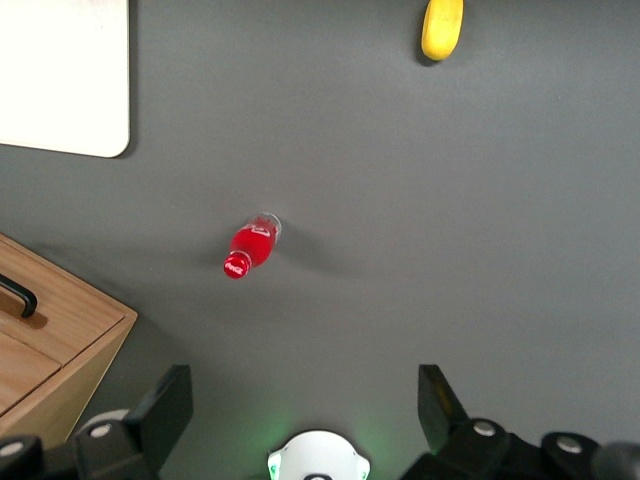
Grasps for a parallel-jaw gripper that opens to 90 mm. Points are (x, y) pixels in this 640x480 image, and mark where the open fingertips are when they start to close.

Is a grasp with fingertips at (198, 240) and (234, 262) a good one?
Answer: No

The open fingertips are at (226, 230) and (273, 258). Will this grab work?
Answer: No

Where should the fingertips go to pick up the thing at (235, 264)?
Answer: [[223, 248], [258, 270]]

